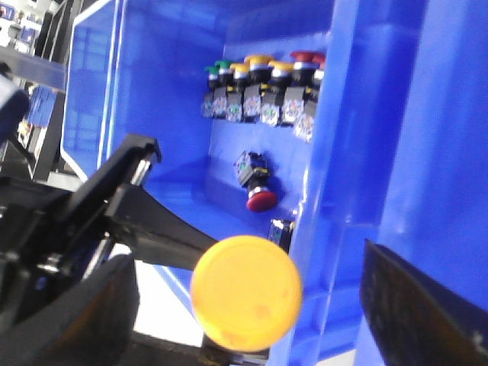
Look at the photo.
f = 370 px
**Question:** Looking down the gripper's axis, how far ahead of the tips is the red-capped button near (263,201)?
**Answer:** ~32.4 centimeters

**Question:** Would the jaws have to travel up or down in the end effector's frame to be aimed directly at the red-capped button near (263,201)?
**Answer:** down

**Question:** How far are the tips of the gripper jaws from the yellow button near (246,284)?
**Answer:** ~1.0 centimeters

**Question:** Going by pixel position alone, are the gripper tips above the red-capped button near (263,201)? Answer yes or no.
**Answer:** no

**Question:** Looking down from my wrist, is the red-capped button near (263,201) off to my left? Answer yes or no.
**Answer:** no

